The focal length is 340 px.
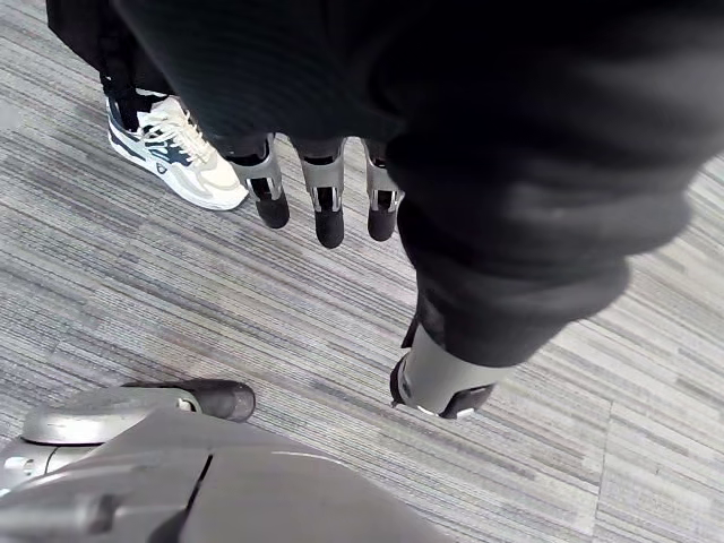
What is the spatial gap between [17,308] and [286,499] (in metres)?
0.565

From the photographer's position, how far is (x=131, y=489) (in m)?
0.141

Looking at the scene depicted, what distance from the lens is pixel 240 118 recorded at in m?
0.082

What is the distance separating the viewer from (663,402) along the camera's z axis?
2.432 ft

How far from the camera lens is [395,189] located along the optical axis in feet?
0.542

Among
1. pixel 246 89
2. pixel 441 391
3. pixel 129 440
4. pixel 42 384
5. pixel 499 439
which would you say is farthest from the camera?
pixel 499 439

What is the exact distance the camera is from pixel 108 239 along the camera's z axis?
0.509 meters

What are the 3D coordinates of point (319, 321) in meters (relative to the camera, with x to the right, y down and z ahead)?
(-0.088, 0.059, 0.567)

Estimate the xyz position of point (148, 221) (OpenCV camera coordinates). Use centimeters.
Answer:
(-34.7, -10.2, 52.8)

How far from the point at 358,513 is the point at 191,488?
0.227 ft

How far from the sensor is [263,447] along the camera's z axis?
174mm

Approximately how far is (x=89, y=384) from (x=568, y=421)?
80.4 cm

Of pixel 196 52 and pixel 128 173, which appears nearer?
pixel 196 52

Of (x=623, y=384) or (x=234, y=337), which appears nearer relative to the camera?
(x=234, y=337)

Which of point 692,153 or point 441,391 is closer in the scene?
point 692,153

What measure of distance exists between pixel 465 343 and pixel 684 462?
0.978 meters

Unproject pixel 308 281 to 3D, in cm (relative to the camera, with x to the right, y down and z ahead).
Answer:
(-10.8, -0.9, 57.6)

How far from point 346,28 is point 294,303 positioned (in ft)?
1.734

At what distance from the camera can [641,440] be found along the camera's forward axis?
2.298 feet

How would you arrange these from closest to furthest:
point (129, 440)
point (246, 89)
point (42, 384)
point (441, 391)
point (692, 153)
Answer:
1. point (692, 153)
2. point (246, 89)
3. point (441, 391)
4. point (129, 440)
5. point (42, 384)

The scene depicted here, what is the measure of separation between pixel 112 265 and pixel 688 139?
0.627m

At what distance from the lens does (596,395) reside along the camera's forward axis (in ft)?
2.278

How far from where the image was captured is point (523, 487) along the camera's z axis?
0.607m
